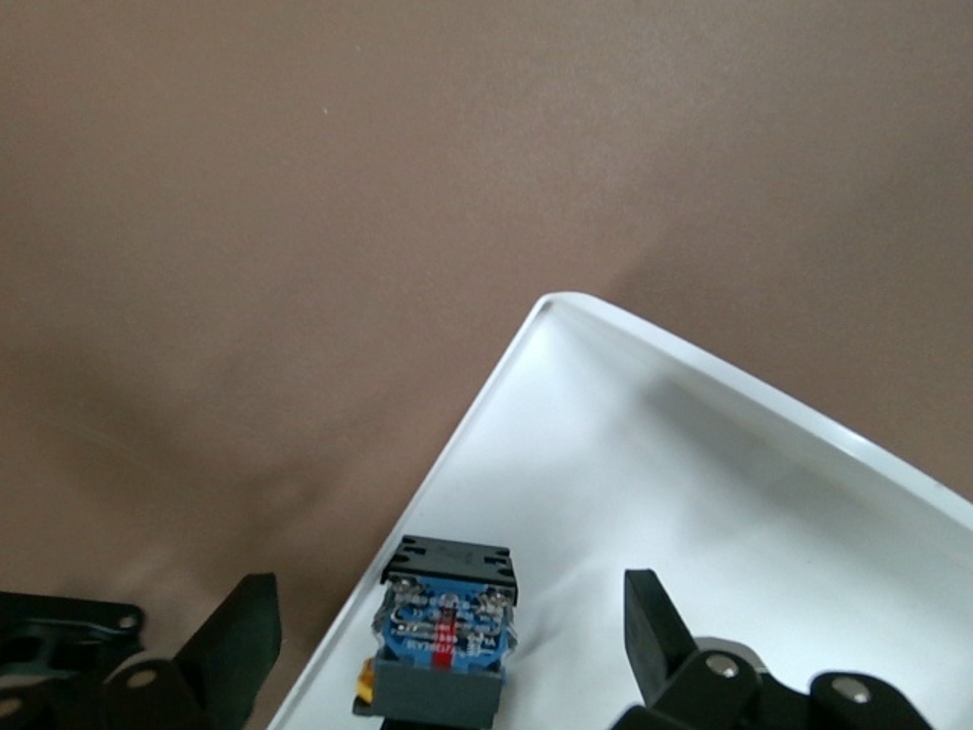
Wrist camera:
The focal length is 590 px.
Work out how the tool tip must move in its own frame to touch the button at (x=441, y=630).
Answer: Left 0.4 cm; down 2.0 cm; forward 0.9 cm
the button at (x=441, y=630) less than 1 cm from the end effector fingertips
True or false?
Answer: False
